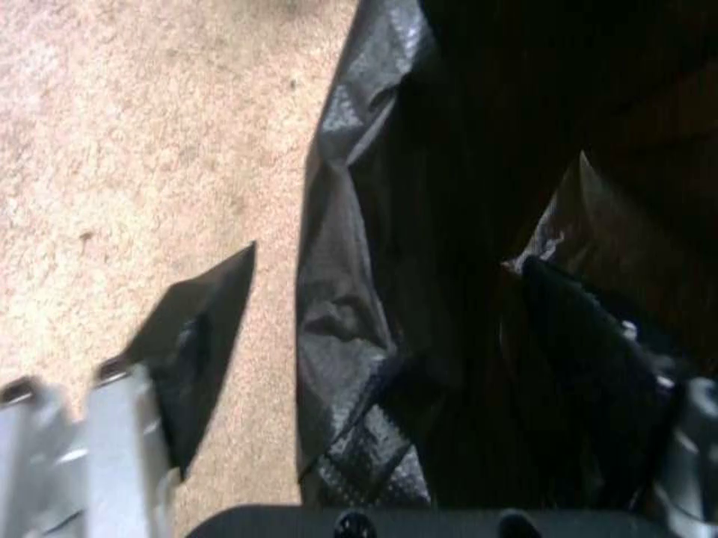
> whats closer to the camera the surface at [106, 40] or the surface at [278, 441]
the surface at [278, 441]
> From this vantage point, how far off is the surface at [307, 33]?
34.5 cm
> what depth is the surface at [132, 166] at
32.4 cm
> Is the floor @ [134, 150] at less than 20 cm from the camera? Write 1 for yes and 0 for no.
0
